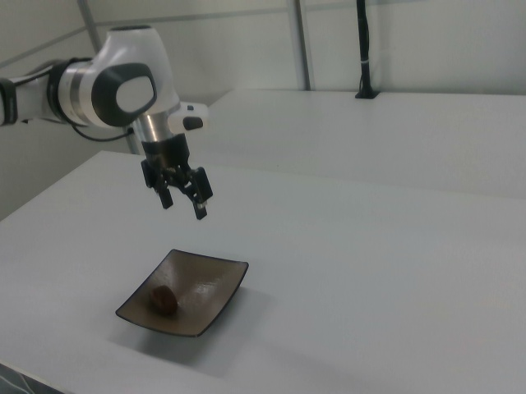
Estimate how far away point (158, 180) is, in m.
0.916
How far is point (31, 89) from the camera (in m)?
0.726
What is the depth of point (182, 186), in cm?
88.1
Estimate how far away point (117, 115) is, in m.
0.716
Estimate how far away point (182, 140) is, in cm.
85.6
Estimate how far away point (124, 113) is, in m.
0.720
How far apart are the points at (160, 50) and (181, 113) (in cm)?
10.3
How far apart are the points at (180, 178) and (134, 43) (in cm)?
24.5
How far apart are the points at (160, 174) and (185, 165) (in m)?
0.055
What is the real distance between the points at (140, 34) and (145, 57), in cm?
3.3
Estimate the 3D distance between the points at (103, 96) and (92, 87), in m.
0.019
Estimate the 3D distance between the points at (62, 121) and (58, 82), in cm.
6.5
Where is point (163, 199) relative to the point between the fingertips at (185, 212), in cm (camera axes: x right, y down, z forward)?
-4.3, -2.3, 1.0
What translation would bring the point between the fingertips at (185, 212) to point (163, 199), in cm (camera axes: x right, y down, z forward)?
-4.4, -2.3, 0.8
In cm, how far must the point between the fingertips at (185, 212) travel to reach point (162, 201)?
5.1
